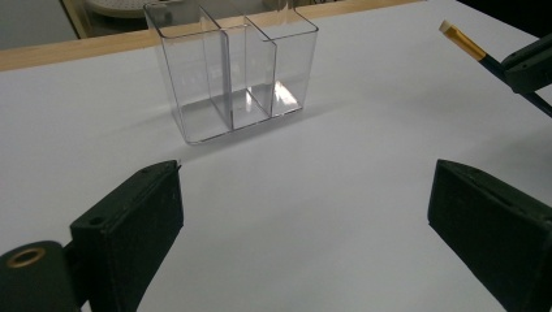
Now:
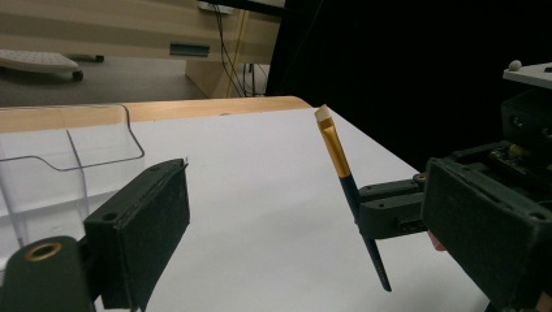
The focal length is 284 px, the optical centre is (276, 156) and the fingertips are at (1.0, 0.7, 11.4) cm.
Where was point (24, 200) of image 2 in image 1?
[235, 81]
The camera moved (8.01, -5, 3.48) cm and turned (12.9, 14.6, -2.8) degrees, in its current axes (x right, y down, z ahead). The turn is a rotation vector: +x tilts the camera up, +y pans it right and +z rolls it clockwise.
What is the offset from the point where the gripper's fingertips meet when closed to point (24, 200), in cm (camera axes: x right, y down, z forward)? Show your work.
Same point in image 1: (235, 81)
Lens distortion: small
With the camera's turn undone = (235, 81) rotated by (-12.9, -14.6, 2.8) degrees = (162, 140)
Parallax in x = 162 - 24 = 138 px
Pixels from centre = 162 - 276 = -114 px
Depth = (focal length * move right - pixels from centre * move ahead) / parallax = (284 * 8.01 - (-114) * 3.48) / 138 = (2274.84 - (-396.72)) / 138 = 2671.56 / 138 = 19.4 cm
Right of the camera: about -17.5 cm
Down from the camera: about 3.1 cm
Offset = (right, down, depth) - fingertips = (-17.5, 3.1, 19.4) - (1.0, 0.7, 11.4) = (-18.5, 2.4, 8.0) cm
Would the fingertips close on that exact spot? no
